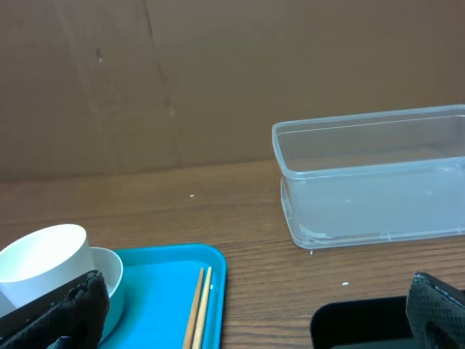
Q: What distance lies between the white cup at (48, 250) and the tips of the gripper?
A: 28 centimeters
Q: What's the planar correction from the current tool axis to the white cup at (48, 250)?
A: left: 20 centimeters and down: 12 centimeters
